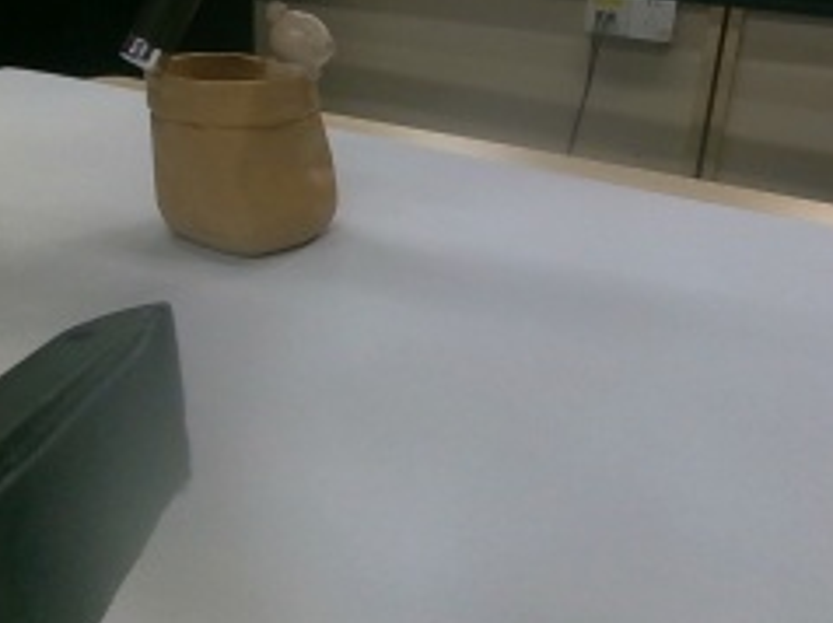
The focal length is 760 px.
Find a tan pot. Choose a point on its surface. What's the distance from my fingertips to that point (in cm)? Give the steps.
Where the fingertips would meet: pixel (545, 320), depth: about 11.2 cm
Tan pot: pixel (246, 180), depth: about 32.7 cm
Ahead = object depth - fingertip depth = 32.7 - 11.2 = 21.5 cm
Right of the fingertips: about -11.1 cm
Down from the fingertips: about -4.8 cm
Distance = sqrt(ahead^2 + right^2 + down^2) = sqrt(21.5^2 + (-11.1)^2 + (-4.8)^2) = 24.7 cm
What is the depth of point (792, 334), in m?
0.301
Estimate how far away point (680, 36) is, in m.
1.441
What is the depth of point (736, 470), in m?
0.228
